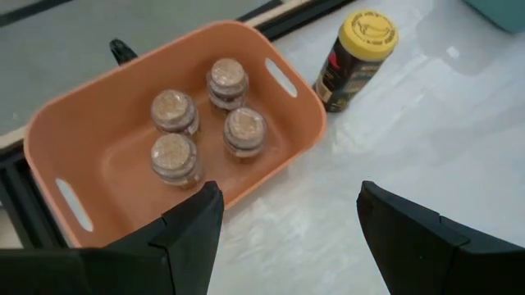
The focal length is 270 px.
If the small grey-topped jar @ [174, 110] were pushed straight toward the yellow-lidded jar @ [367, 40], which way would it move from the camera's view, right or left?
right
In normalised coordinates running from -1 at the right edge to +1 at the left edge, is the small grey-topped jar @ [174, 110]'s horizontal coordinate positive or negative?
positive
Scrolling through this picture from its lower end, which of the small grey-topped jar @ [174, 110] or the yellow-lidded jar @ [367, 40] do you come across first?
the small grey-topped jar
